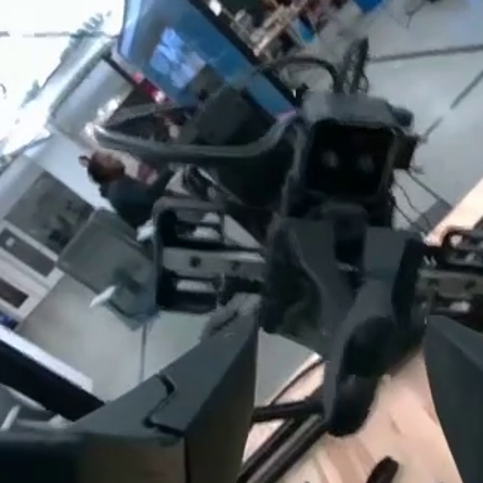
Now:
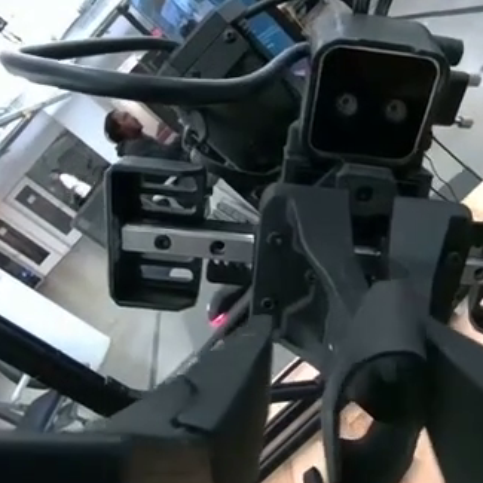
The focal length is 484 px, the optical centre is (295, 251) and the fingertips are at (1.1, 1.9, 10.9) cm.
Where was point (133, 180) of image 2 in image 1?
[171, 216]
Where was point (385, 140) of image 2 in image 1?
[358, 184]
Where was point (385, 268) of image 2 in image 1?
[361, 279]
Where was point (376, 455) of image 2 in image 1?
[360, 398]
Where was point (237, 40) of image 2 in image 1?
[242, 105]
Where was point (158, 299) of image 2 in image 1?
[188, 306]
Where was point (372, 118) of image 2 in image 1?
[348, 167]
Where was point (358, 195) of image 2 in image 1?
[340, 225]
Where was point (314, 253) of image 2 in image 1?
[310, 268]
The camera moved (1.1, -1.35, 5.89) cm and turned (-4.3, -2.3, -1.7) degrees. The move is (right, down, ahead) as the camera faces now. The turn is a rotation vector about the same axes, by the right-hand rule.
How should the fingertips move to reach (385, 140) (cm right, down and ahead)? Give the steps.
In image 1: (358, 184)
Lens distortion: small
Without the rotation = (358, 184) rotated by (4.3, 2.3, 1.7) degrees = (381, 148)
Shift in y = 148 − 140 = 8 px, too small to triangulate
Depth ≈ 19.2 cm
Right of the camera = (x − centre x) × depth ÷ focal length = (385 − 295) × 19.2 ÷ 484 = 3.6 cm
Down from the camera = (y − centre y) × depth ÷ focal length = (140 − 251) × 19.2 ÷ 484 = -4.4 cm
From the fingertips = (right, down, depth) − fingertips = (3.6, -4.4, 19.2) − (1.1, 1.9, 10.9) = (2.5, -6.3, 8.3) cm
If I closed now, would that point be between the fingertips? no
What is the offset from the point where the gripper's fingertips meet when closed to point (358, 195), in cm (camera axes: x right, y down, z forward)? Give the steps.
In image 1: (340, 225)
Lens distortion: small
Without the rotation = (340, 225) rotated by (4.3, 2.3, 1.7) degrees = (361, 190)
Shift in y = 190 − 195 = -5 px, too small to triangulate
Depth ≈ 17.7 cm
Right of the camera = (x − centre x) × depth ÷ focal length = (358 − 295) × 17.7 ÷ 484 = 2.3 cm
Down from the camera = (y − centre y) × depth ÷ focal length = (195 − 251) × 17.7 ÷ 484 = -2.0 cm
From the fingertips = (right, down, depth) − fingertips = (2.3, -2.0, 17.7) − (1.1, 1.9, 10.9) = (1.2, -3.9, 6.8) cm
If I closed now, would that point be between the fingertips? no
